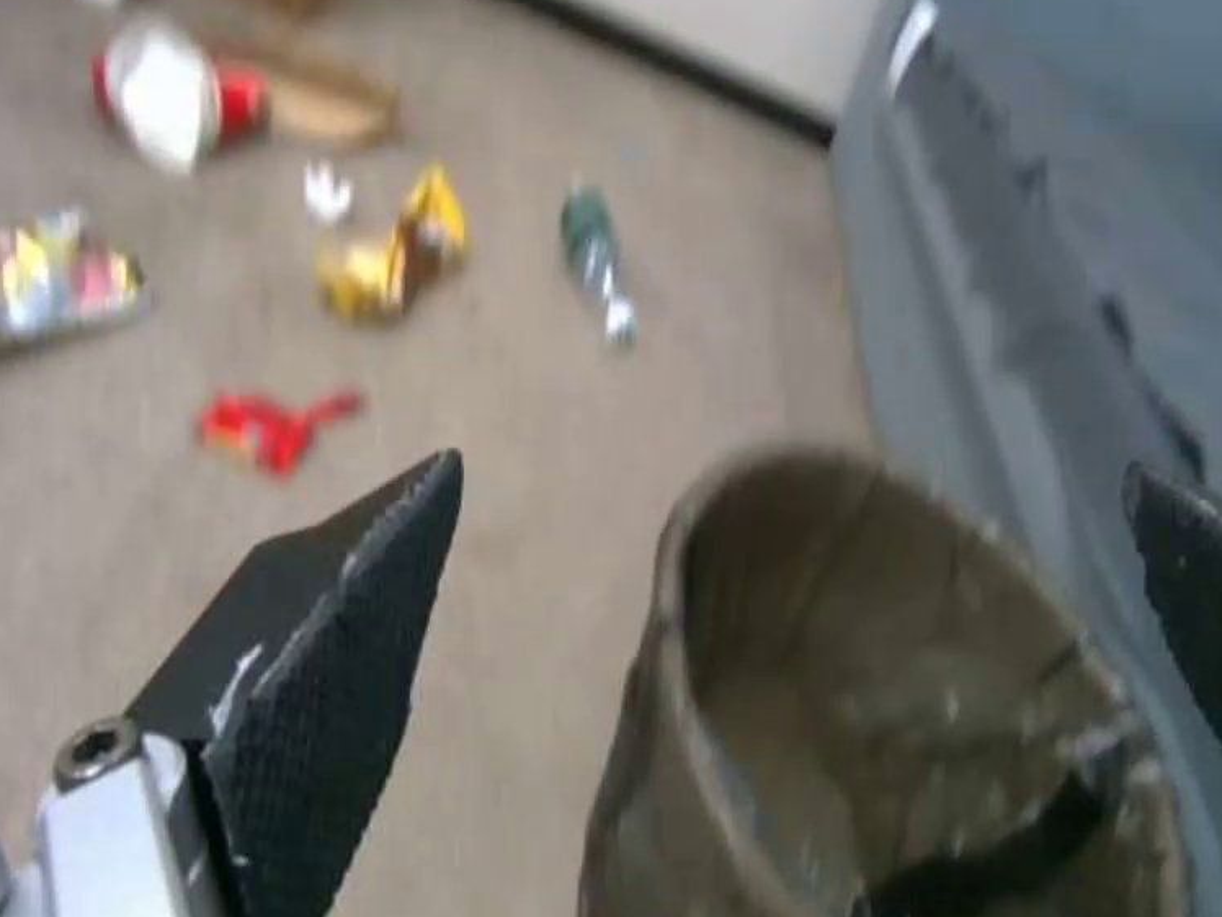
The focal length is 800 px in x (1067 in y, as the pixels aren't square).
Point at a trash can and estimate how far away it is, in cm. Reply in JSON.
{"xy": [887, 785], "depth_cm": 51.1}
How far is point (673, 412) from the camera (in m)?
0.844
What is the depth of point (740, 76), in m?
1.378
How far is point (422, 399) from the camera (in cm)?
71.4
